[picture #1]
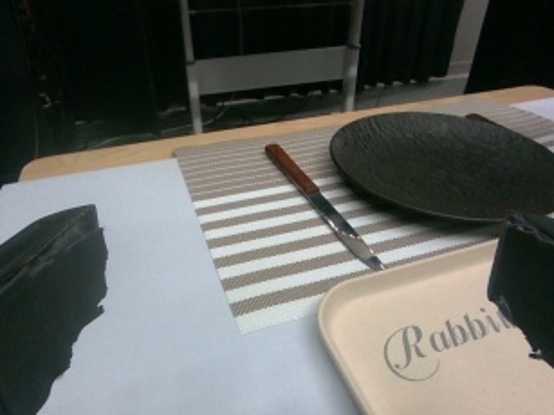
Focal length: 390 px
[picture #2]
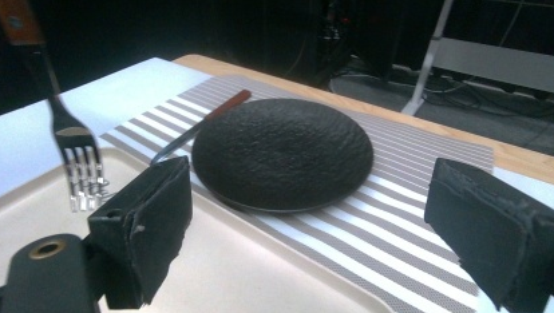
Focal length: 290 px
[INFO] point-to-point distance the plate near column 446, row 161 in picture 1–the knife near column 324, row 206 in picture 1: 146mm
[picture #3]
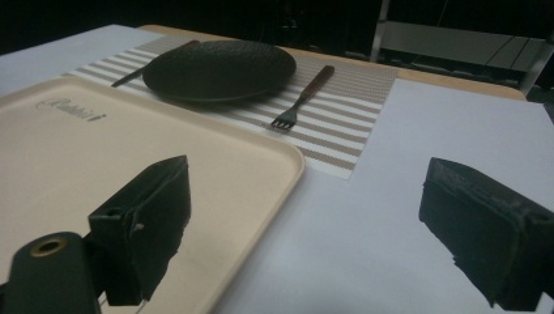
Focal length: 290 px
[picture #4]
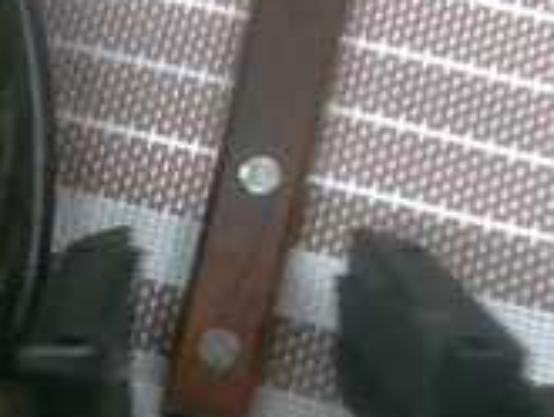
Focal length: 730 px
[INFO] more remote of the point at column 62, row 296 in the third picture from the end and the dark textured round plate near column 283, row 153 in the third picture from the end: The dark textured round plate near column 283, row 153 in the third picture from the end
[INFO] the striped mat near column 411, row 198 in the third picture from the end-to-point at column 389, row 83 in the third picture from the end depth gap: 1590mm
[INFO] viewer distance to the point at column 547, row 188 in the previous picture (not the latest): 244mm
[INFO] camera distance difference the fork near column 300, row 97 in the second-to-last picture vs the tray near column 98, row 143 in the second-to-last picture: 69mm
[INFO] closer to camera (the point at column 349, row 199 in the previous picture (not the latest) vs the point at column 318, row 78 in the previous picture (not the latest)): The point at column 349, row 199 in the previous picture (not the latest)
